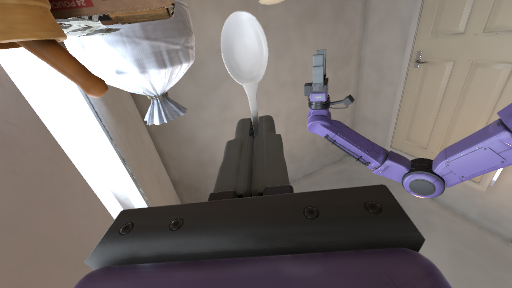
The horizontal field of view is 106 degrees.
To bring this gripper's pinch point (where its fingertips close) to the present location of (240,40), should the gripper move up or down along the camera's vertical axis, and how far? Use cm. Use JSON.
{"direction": "up", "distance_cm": 6.4}

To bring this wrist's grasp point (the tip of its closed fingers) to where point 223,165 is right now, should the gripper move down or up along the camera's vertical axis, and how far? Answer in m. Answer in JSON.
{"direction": "down", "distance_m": 0.020}

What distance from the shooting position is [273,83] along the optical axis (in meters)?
2.103

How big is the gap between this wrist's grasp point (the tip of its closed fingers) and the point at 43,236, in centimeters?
40.0

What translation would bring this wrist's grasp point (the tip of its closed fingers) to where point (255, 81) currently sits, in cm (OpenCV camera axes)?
(-0.2, -3.7, -1.1)

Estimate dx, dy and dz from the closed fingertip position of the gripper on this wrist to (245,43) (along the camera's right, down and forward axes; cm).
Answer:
(-0.9, -6.2, -1.5)

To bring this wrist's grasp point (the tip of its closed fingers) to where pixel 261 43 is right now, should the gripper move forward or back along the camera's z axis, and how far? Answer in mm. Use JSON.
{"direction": "back", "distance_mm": 19}

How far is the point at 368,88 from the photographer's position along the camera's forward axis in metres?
2.498

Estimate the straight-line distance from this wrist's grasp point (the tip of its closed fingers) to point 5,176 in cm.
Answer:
38.8

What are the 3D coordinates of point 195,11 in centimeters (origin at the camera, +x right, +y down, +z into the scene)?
(-48.4, -106.1, 156.6)

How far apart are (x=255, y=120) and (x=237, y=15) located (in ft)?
0.228

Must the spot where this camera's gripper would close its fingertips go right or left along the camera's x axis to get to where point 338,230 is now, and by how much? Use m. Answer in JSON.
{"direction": "right", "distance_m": 0.021}

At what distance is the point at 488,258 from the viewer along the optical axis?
5.421ft

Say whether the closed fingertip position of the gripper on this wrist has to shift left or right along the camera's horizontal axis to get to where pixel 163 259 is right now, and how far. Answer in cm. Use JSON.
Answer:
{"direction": "left", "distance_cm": 2.8}

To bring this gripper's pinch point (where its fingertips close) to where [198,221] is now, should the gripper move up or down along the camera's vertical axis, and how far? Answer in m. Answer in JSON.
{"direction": "down", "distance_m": 0.034}

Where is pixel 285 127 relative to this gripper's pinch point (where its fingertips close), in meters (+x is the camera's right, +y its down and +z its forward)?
(0.361, -0.194, 2.252)

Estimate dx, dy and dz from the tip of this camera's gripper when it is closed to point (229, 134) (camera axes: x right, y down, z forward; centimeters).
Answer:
(-28.9, -9.4, 197.0)

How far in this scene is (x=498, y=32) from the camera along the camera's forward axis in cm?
135.8

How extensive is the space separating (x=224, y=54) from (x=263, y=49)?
2.7 centimetres
